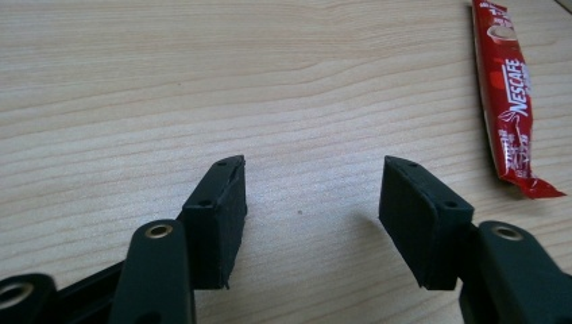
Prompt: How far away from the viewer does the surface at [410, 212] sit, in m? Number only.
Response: 0.077

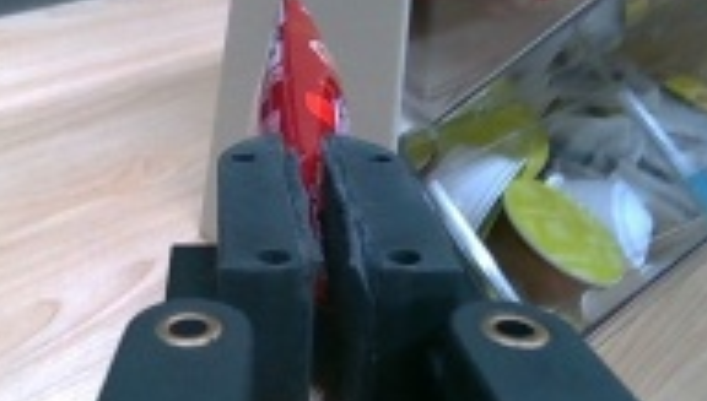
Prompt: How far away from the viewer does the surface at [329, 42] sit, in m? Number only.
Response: 0.278

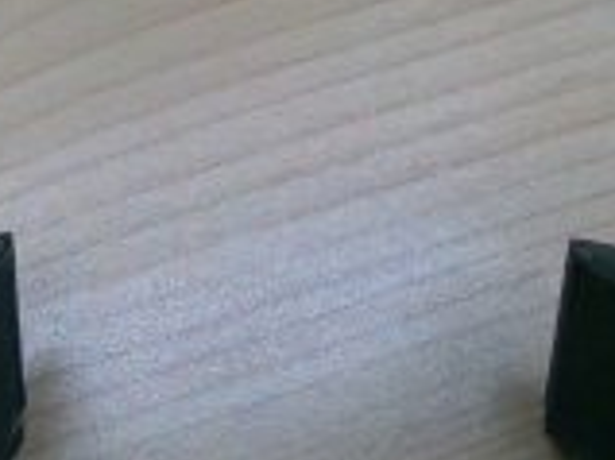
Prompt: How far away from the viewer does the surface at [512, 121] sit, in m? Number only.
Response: 0.137

